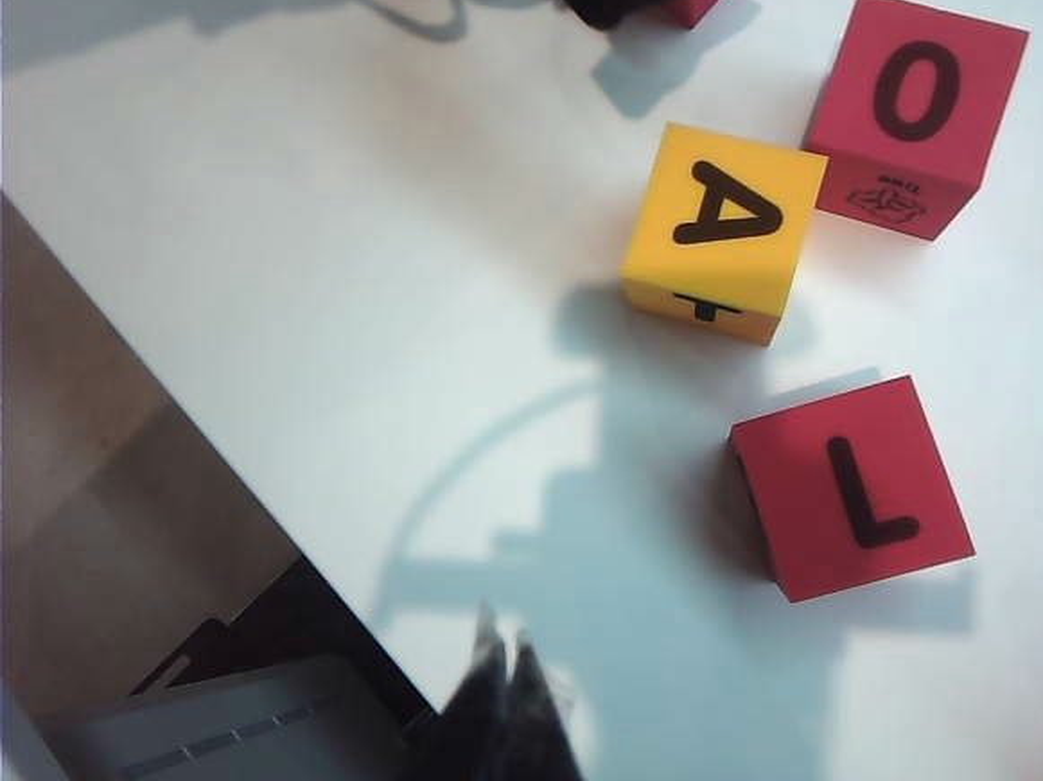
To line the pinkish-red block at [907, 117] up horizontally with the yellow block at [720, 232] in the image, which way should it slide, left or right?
left
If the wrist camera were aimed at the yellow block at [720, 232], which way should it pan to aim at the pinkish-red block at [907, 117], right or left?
right
